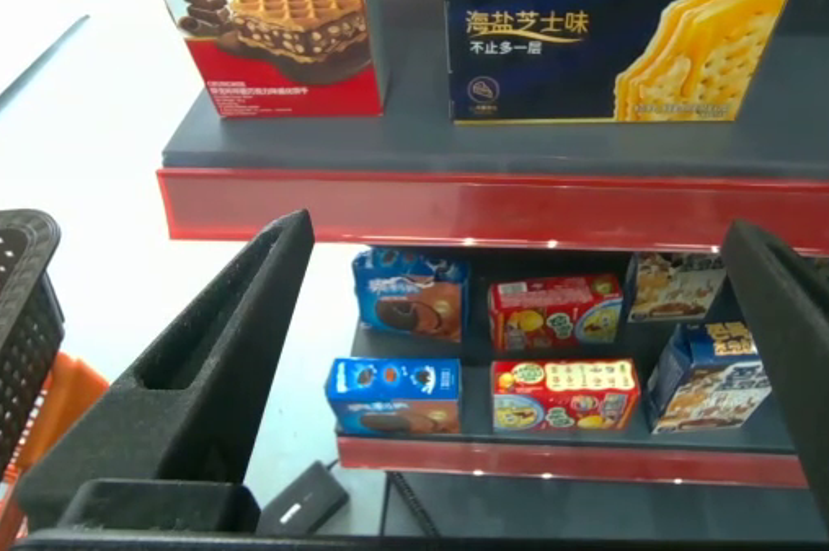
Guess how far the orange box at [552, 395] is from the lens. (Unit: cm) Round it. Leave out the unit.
55
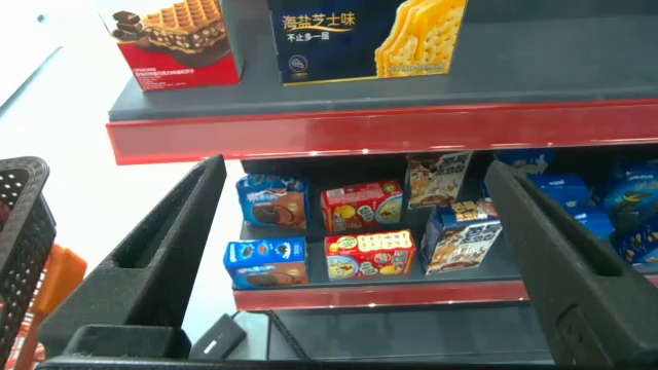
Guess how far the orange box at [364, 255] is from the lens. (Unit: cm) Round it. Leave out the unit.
57
